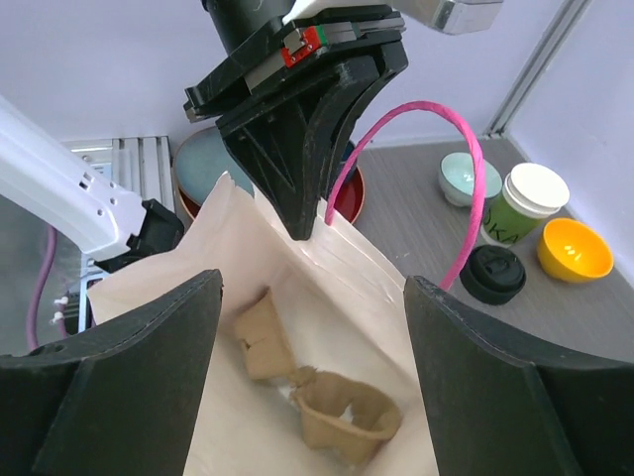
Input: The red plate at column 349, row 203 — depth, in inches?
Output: 26
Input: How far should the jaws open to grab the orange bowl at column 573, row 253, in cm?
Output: 11
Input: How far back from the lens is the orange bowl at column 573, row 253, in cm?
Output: 63
